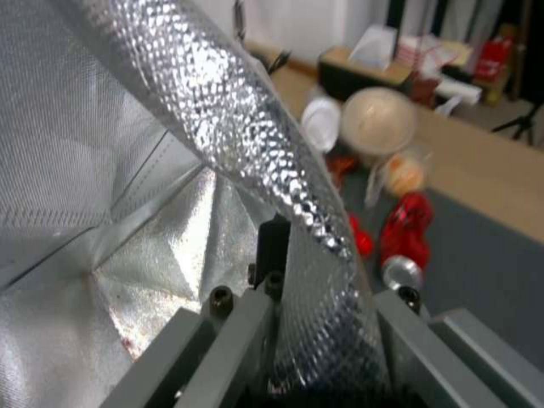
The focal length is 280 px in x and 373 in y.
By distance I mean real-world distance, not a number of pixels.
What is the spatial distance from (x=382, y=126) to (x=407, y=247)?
265 mm

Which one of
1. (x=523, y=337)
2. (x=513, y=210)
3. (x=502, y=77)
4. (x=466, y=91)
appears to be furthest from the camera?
(x=502, y=77)

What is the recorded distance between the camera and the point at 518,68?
6.447 ft

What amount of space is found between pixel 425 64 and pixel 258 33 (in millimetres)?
596

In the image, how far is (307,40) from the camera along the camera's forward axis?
0.790m

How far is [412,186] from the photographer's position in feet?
1.585

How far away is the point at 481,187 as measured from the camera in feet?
1.723

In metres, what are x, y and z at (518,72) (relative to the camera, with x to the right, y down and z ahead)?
(1.780, -0.724, 1.972)

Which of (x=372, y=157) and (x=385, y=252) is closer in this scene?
(x=385, y=252)

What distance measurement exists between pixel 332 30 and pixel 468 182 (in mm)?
429

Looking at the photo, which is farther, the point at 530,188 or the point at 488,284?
the point at 530,188

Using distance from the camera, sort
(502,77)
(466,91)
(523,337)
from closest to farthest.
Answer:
(523,337) → (466,91) → (502,77)

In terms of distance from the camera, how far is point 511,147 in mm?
588

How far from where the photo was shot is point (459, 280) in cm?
41.2

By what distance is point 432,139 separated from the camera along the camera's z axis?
2.050ft

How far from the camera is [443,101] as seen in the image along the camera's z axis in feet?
3.172

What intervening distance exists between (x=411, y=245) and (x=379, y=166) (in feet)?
0.461

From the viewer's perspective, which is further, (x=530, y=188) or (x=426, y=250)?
(x=530, y=188)

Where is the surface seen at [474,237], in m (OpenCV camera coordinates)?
(0.338, 0.041, 0.456)

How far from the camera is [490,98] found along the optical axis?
1968 millimetres

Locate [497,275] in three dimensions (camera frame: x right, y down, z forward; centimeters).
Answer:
(34.2, 8.0, 41.3)

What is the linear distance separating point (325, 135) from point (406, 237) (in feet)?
0.735

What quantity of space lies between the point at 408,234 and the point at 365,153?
0.154 m
